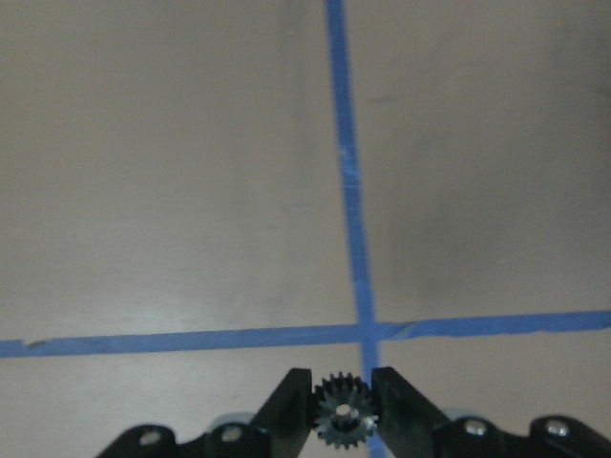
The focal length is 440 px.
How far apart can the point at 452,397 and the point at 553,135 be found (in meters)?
0.144

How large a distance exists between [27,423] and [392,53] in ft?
0.939

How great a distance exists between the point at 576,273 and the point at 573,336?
0.032 meters

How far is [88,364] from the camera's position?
246 millimetres

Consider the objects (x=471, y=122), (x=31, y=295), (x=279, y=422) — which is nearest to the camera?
(x=279, y=422)

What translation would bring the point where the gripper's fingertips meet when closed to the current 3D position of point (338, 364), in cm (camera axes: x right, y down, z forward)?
(0.5, 1.4, 7.6)

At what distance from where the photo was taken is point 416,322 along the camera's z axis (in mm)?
232

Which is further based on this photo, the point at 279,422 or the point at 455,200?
the point at 455,200

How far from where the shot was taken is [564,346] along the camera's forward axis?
0.743 feet

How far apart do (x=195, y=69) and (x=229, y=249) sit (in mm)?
98

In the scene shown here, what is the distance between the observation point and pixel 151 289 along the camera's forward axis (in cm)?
24.2

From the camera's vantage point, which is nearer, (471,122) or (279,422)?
(279,422)

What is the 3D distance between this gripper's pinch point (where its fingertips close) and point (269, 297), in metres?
0.086

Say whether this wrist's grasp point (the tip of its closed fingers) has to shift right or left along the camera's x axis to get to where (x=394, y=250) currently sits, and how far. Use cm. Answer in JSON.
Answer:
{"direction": "right", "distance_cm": 3.4}

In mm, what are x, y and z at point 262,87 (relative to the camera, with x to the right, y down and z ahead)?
(-24, -75, 234)

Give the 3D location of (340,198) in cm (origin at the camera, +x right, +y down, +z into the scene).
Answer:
(1.7, -1.6, 23.3)

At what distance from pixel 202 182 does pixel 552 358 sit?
203mm

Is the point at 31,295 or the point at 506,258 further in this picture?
the point at 31,295

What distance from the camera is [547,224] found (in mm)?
225

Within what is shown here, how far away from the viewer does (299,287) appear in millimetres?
236

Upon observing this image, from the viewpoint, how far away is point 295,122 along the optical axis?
0.233m

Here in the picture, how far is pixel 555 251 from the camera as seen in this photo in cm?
22.5

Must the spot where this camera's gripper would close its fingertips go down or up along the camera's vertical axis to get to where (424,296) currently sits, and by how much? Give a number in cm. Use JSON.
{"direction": "up", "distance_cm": 2.3}

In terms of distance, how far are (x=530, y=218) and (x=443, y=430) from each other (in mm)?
151

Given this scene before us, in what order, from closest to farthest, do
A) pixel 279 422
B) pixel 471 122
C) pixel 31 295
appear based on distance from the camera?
pixel 279 422 → pixel 471 122 → pixel 31 295

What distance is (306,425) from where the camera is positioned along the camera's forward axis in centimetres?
11.2

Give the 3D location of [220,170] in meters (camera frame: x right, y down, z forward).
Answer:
(-0.047, -0.031, 0.237)
